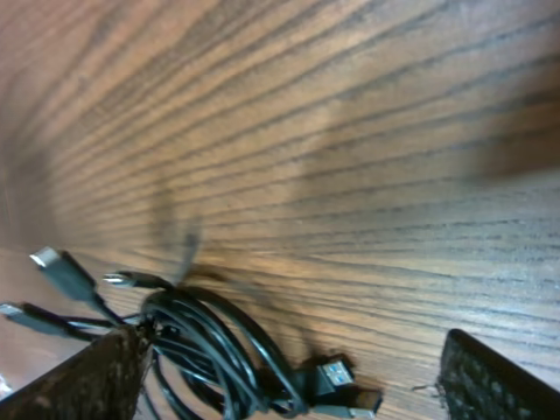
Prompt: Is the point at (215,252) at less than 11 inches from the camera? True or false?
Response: True.

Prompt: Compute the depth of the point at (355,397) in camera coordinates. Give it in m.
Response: About 0.186 meters.

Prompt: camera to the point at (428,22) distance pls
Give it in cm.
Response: About 9.7 centimeters.

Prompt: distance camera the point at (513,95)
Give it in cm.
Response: About 9.4 centimeters.

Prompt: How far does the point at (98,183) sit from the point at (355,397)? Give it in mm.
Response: About 186 millimeters.

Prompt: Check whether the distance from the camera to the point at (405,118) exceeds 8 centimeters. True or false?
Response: True.

